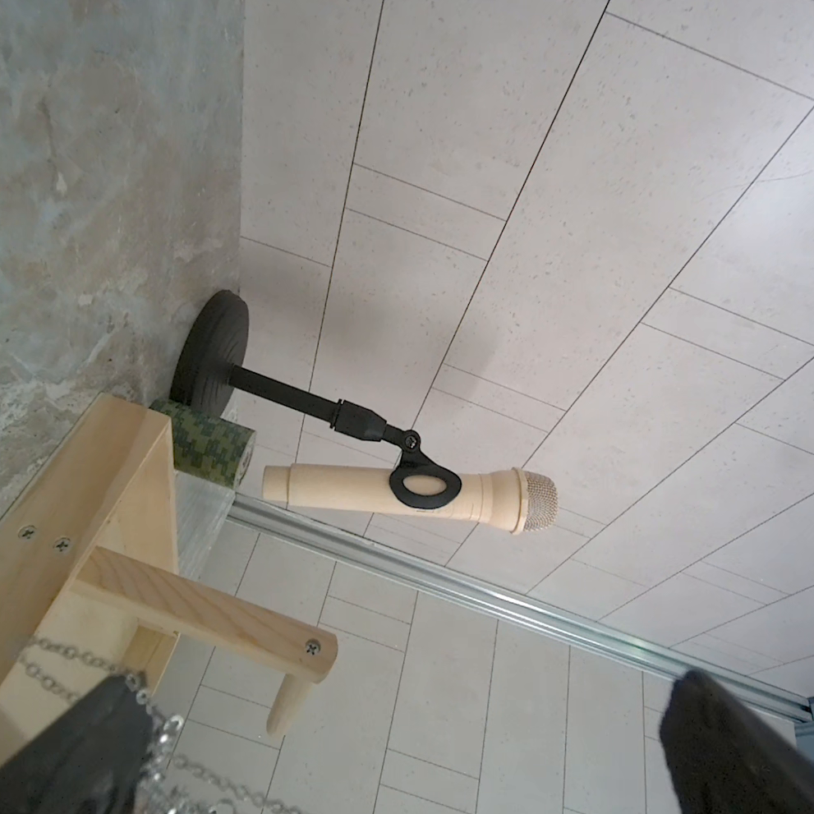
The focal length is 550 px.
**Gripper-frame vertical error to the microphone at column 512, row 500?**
down: 7.1 in

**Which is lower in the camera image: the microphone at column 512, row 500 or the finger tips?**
the finger tips

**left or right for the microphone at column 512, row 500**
right

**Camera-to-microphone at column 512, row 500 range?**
16.5 in

